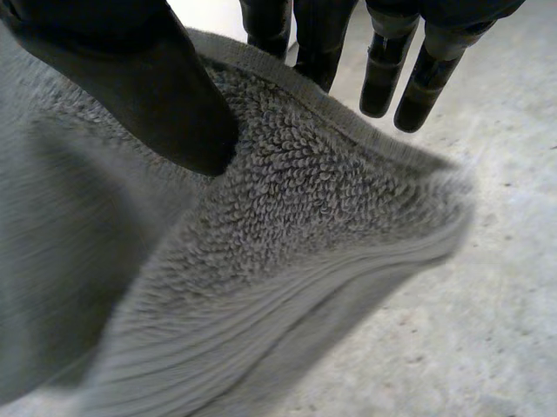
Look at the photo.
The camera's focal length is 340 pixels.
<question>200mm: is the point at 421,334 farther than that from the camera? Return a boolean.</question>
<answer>true</answer>
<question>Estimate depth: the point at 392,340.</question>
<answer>~558mm</answer>
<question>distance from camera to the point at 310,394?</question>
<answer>~550mm</answer>
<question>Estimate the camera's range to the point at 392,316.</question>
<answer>~578mm</answer>
